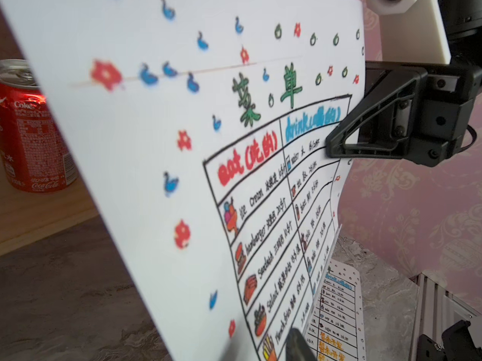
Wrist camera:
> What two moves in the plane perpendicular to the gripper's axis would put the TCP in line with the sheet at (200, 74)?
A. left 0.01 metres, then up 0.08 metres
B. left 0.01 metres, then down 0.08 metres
A
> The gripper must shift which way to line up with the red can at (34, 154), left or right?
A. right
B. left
B
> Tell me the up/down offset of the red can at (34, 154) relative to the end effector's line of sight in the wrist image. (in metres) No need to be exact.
up 0.01 metres
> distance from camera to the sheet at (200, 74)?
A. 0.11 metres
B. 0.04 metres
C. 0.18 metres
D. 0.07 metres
D
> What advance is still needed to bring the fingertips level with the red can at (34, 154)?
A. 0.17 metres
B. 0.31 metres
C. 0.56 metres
A
